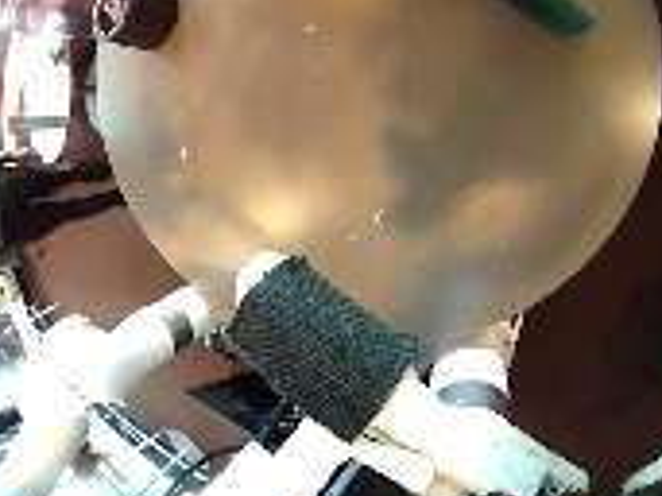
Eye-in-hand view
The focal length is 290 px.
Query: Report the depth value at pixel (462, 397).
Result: 29.4 cm.
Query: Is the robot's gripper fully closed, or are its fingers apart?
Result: The gripper is open, with its white fingers apart.
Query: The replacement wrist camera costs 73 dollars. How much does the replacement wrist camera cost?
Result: The replacement wrist camera costs 73 dollars.
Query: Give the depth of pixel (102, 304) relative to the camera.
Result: 238.1 cm.
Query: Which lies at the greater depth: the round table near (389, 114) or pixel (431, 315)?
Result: Pixel (431, 315).
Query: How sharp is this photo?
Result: The photo is blurry and low in resolution.
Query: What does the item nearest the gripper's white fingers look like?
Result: It is a dark, ribbed, roughly rectangular item that looks like textured fabric.
